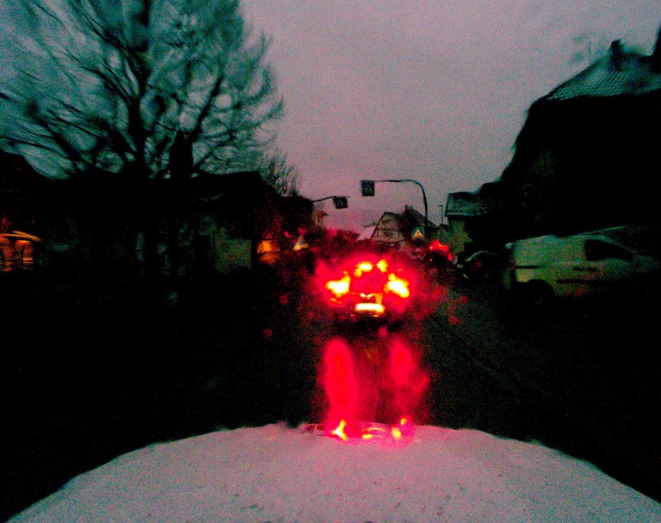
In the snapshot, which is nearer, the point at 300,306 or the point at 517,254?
the point at 517,254

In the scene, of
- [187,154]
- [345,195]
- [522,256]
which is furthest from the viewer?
[345,195]

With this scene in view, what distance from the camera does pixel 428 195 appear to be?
87.7 ft

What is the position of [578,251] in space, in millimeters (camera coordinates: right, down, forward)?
(6187, -244, 10932)

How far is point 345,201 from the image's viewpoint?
113 ft

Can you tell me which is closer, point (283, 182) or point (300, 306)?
point (283, 182)

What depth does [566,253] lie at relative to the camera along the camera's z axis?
36.1 ft

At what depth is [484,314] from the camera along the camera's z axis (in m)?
10.6

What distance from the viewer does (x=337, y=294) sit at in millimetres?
9549

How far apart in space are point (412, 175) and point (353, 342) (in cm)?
1943

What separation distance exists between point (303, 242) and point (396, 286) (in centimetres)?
2732

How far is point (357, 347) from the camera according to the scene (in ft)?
30.7

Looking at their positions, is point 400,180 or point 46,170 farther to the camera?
point 400,180

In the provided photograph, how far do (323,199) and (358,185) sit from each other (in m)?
8.35

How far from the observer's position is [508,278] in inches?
454

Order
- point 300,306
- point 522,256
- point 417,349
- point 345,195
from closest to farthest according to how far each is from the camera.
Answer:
point 417,349 < point 522,256 < point 345,195 < point 300,306

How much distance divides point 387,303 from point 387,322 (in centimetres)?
39

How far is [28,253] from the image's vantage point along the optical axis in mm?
11487

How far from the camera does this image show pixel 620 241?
1080 cm

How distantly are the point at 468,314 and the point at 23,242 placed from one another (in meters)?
11.4

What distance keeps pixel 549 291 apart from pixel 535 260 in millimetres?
881

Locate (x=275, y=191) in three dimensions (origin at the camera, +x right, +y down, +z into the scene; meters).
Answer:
(-3.45, -4.40, 28.18)

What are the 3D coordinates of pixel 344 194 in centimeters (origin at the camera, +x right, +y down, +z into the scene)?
(119, -517, 3445)
